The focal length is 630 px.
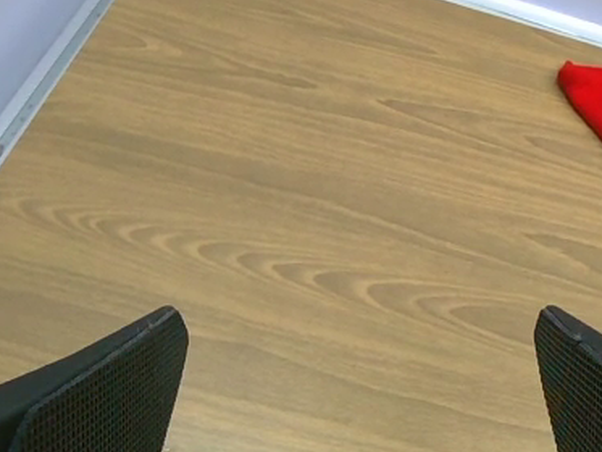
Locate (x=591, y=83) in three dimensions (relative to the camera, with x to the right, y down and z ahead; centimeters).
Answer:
(24.9, -12.3, 51.7)

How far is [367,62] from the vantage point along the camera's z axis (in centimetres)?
52.6

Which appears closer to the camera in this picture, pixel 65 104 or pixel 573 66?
pixel 65 104

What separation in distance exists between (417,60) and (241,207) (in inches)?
8.22

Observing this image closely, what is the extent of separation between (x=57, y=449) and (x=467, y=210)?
1.287 feet

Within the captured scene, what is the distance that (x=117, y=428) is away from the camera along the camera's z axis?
0.384 feet

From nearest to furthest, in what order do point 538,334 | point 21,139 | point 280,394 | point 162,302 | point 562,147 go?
point 538,334 → point 280,394 → point 162,302 → point 21,139 → point 562,147

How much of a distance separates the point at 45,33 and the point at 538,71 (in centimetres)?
41.1

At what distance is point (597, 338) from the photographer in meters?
0.11

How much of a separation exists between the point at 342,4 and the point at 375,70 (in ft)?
0.27

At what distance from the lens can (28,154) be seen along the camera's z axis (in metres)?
0.45

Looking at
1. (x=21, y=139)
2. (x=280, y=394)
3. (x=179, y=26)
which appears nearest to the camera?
(x=280, y=394)

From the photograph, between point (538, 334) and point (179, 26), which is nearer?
point (538, 334)

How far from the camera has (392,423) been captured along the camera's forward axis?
368 millimetres

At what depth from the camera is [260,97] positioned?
49.5cm

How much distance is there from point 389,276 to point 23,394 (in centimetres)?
33.8

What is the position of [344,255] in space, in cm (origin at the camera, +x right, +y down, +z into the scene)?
(3.0, 2.0, 42.7)

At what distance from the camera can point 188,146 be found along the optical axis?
0.47m

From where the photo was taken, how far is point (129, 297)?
0.40 meters

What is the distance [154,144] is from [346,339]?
0.20 metres

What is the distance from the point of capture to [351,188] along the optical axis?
1.498 feet

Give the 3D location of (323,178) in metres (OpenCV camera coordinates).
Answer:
(0.017, -0.034, 0.460)

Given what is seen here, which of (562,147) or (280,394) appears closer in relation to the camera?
(280,394)
